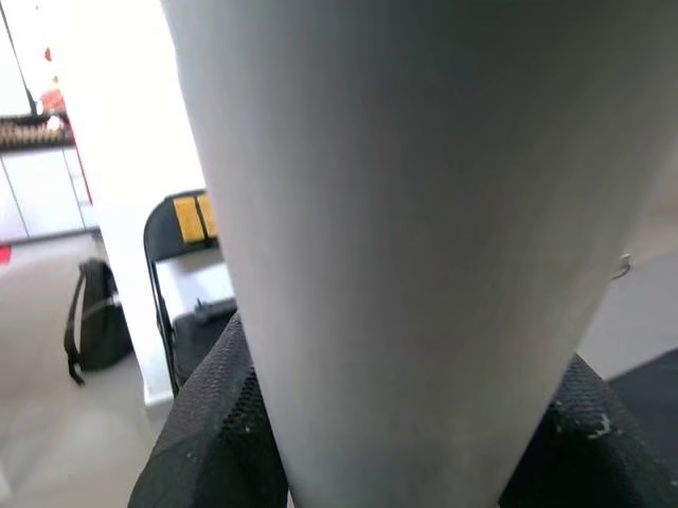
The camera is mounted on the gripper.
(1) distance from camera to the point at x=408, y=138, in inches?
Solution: 2.0 in
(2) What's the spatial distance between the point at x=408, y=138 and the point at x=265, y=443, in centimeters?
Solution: 4.6 cm
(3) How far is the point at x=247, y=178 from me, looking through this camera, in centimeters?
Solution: 5.4 cm
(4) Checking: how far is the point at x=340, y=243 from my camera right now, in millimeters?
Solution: 53 mm
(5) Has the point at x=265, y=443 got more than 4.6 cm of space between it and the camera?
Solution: yes
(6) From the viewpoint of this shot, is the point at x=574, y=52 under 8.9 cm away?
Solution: yes
